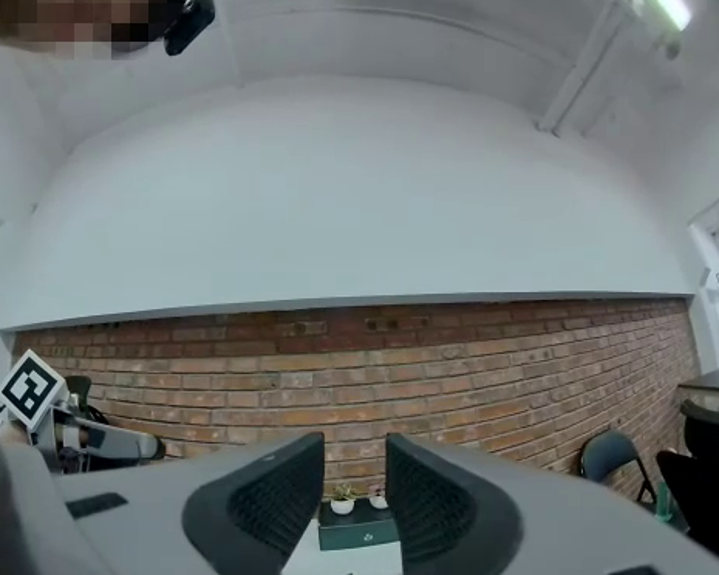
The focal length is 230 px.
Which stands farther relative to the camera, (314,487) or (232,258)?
(232,258)

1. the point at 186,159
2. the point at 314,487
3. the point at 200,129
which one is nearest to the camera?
the point at 314,487

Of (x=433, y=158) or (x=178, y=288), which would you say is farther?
(x=433, y=158)

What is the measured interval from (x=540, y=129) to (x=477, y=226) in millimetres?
1509

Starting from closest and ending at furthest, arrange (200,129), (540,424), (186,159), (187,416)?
1. (187,416)
2. (540,424)
3. (186,159)
4. (200,129)

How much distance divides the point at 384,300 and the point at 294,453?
667 millimetres

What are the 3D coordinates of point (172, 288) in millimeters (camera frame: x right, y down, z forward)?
(-631, -14, 671)

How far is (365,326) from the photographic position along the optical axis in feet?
2.65

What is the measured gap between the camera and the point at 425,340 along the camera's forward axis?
798 mm

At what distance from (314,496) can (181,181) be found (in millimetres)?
1277

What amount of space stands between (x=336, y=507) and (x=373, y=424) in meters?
0.28

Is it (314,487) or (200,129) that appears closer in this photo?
(314,487)

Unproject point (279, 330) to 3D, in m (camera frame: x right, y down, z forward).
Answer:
(-0.282, 0.145, 0.782)

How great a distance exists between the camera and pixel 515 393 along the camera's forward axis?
72.9cm

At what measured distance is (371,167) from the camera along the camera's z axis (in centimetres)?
95.2

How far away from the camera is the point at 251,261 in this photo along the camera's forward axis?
725mm

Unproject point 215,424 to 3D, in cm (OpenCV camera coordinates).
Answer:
(-48.5, 44.4, 62.4)

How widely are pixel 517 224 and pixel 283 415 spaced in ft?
3.83

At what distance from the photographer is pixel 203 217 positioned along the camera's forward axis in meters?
0.80

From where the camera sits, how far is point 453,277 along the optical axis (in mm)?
747

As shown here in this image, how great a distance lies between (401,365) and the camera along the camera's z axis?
75.5 centimetres

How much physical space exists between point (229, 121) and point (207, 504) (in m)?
1.64

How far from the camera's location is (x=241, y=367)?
0.72 metres
